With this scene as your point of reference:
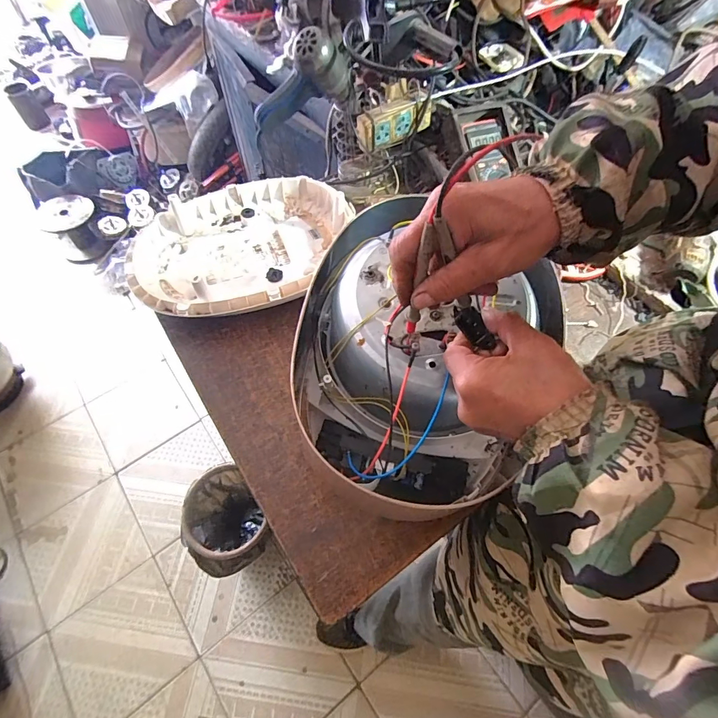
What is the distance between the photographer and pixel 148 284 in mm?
578

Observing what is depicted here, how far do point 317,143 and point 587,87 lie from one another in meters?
0.597

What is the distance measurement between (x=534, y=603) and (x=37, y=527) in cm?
135.8

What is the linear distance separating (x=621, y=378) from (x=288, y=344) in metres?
0.402

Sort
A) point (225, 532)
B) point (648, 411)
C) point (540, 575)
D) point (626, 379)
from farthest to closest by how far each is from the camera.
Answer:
point (225, 532) > point (540, 575) > point (626, 379) > point (648, 411)

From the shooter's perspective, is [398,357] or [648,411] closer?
[648,411]

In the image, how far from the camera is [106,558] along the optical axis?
1.108 metres

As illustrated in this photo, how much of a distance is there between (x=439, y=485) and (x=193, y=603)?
38.32 inches

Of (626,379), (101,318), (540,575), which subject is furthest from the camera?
(101,318)

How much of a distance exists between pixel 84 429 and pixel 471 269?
147.2cm

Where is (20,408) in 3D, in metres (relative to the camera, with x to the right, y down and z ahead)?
(-1.176, 0.172, 1.367)

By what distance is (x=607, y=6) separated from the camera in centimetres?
71.8

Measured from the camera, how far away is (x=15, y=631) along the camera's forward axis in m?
1.024

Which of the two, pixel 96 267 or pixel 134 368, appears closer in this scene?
pixel 134 368

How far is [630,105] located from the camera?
255 millimetres

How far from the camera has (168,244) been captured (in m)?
0.631

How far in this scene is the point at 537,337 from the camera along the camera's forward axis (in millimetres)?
288

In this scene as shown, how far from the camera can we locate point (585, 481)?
234mm

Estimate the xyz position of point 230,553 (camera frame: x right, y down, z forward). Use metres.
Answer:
(-0.302, 0.457, 0.922)

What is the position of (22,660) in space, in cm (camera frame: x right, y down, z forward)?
(-84.4, 75.8, 98.7)

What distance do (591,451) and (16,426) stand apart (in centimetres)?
168.3

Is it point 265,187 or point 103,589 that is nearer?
point 265,187

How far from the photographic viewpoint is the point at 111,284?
1.606 m
